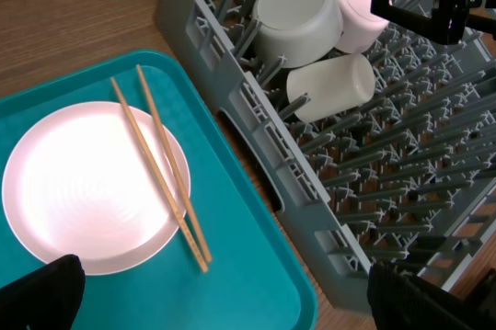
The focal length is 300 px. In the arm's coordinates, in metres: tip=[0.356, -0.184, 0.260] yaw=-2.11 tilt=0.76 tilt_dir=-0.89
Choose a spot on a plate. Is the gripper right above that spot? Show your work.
Plate: at (86, 208)
Spot straight below the gripper: (154, 250)
Offset right in the image ≈ -0.075 m
Offset up in the image ≈ 0.043 m
Image right, in the arm's axes = (cos(yaw), sin(yaw)) = (cos(-2.11), sin(-2.11)) = (-0.513, -0.858)
Image up, in the arm's axes = (-sin(yaw), cos(yaw)) = (0.858, -0.513)
Move = offset right × image right + offset up × image up = -0.075 × (-0.513, -0.858) + 0.043 × (0.858, -0.513) = (0.075, 0.042) m
Target = tip + move = (0.356, -0.184) + (0.075, 0.042) = (0.431, -0.142) m
Length of the move = √(0.075² + 0.042²) = 0.086 m
Lined up (within 0.02 m)? 0.086 ≥ 0.02, so no
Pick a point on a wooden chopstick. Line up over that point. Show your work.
Wooden chopstick: at (141, 141)
Spot straight below the gripper: (154, 250)
Offset right in the image ≈ -0.023 m
Offset up in the image ≈ 0.119 m
Image right, in the arm's axes = (cos(yaw), sin(yaw)) = (cos(-2.11), sin(-2.11)) = (-0.513, -0.858)
Image up, in the arm's axes = (-sin(yaw), cos(yaw)) = (0.858, -0.513)
Move = offset right × image right + offset up × image up = -0.023 × (-0.513, -0.858) + 0.119 × (0.858, -0.513) = (0.114, -0.041) m
Target = tip + move = (0.356, -0.184) + (0.114, -0.041) = (0.470, -0.225) m
Length of the move = √(0.114² + (-0.041)²) = 0.121 m
Already lined up (within 0.02 m)? 0.121 ≥ 0.02, so no
